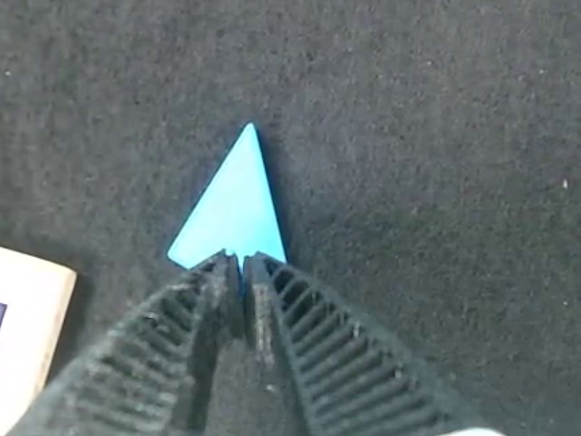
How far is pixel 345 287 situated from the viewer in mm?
148

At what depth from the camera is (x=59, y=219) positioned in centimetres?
14.2

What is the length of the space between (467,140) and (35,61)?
0.337 feet

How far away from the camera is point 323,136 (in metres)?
0.14

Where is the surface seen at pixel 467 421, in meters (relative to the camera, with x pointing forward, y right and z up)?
(0.085, 0.024, -0.027)

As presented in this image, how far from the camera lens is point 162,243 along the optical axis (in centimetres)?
14.4

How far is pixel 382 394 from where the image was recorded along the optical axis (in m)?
0.09

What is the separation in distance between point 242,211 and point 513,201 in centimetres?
6.6

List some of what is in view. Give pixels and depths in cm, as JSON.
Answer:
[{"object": "light blue triangle", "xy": [230, 211], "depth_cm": 14.2}]

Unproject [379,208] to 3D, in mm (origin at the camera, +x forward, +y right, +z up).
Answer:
(147, 21, 2)

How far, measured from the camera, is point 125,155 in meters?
0.14

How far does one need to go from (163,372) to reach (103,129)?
69mm

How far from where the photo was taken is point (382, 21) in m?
0.14

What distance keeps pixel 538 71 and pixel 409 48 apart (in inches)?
1.26

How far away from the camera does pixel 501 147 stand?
14.9 centimetres
